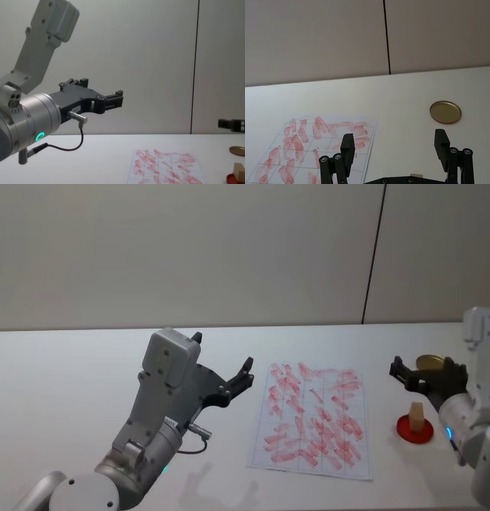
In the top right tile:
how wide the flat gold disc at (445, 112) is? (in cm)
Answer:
roughly 6 cm
